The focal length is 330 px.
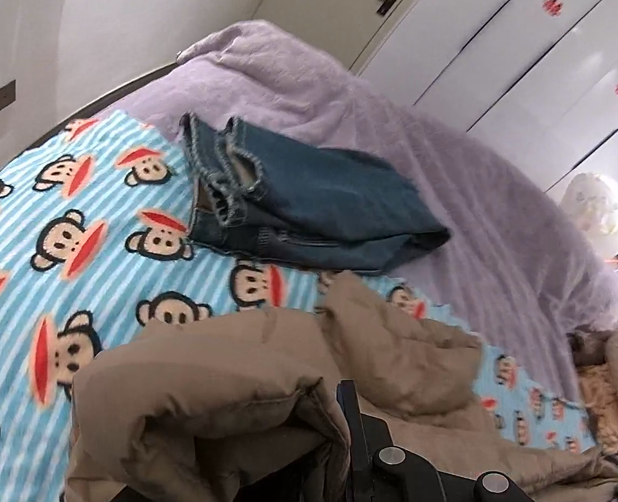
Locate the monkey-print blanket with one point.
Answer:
(12, 261)

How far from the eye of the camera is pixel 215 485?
5.1 centimetres

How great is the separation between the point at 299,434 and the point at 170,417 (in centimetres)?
2.9

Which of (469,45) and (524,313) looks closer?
(524,313)

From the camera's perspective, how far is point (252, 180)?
1.181 ft

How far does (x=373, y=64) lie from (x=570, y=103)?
1.291 meters

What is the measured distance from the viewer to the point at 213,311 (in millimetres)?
322

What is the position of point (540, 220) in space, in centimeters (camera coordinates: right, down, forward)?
(70.2, -12.1, 84.3)

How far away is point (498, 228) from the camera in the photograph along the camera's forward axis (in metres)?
0.853

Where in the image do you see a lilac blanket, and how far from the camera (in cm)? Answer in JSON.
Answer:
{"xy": [454, 153], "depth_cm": 82.8}

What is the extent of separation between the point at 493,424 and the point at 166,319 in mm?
457

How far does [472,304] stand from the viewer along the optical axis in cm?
60.8

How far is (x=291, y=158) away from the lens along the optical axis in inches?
19.39

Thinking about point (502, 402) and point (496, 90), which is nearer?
point (502, 402)

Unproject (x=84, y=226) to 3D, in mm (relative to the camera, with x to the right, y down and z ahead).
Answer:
(-229, -35, 287)

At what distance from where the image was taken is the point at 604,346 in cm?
75.0

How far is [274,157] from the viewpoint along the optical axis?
46.5 cm

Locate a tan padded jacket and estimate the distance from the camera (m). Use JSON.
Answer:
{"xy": [395, 369], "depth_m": 0.324}

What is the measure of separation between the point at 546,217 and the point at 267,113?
2.788 feet

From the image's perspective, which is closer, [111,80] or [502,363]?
[502,363]
